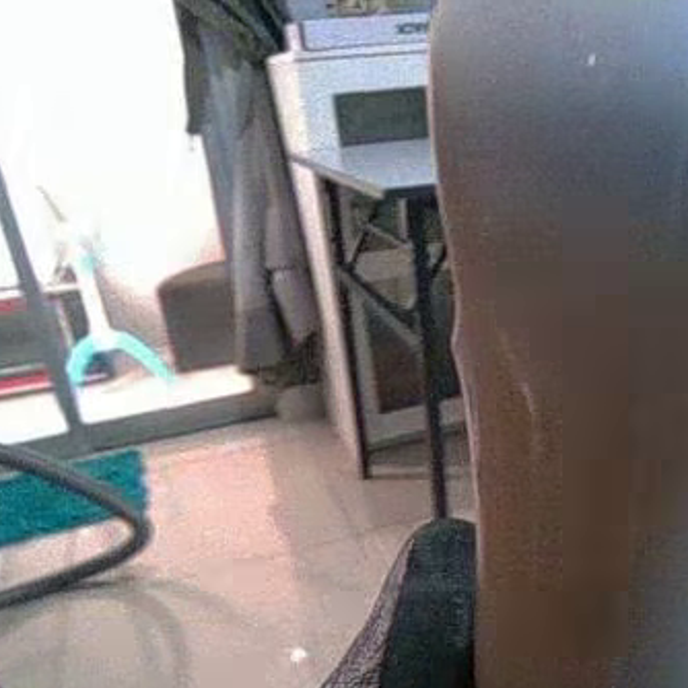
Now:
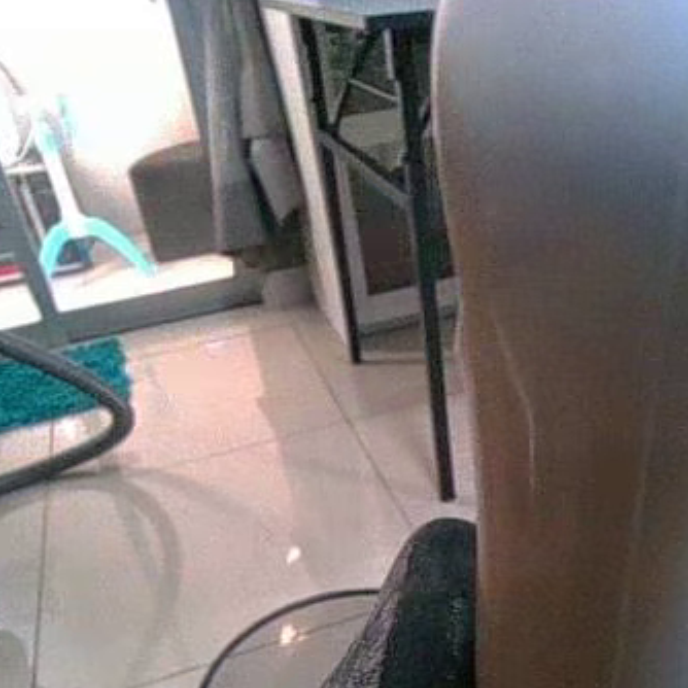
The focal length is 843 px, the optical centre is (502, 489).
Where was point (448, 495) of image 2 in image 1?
hidden
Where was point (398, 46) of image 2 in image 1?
[412, 212]
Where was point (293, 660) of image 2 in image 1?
out of view
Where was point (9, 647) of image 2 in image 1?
out of view
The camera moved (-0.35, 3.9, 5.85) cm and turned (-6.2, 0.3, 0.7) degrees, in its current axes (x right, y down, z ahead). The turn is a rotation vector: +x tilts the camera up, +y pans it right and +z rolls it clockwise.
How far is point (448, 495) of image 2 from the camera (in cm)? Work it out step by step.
Match in image 1: hidden, so can't triangulate
Depth by eye ≈ 126.7 cm
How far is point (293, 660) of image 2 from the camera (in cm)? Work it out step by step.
Match in image 1: out of view, so can't triangulate
Depth by eye ≈ 76.8 cm
